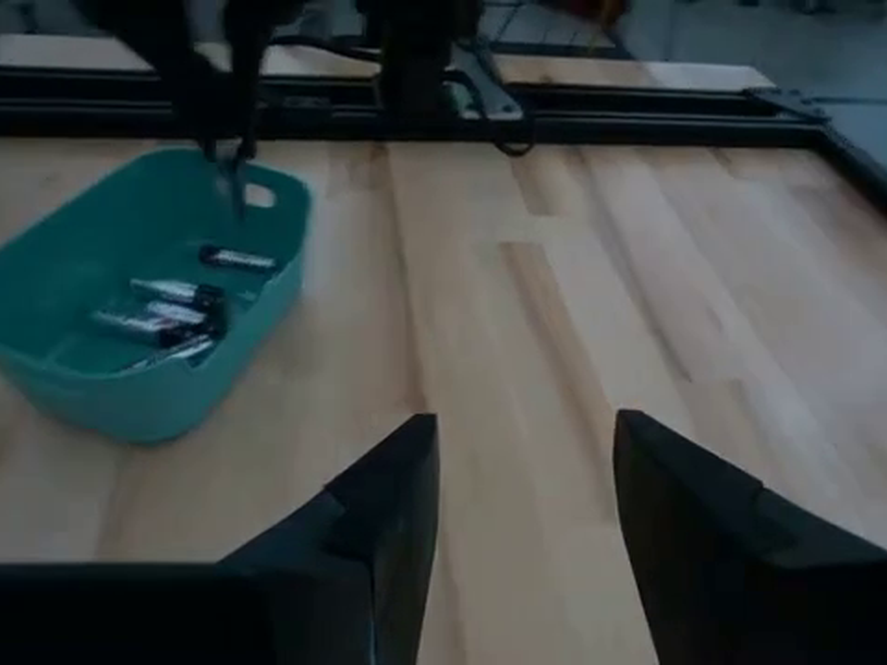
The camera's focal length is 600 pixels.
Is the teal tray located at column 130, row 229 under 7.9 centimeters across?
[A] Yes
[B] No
[B]
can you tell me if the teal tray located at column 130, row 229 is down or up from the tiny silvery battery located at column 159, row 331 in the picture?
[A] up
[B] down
[A]
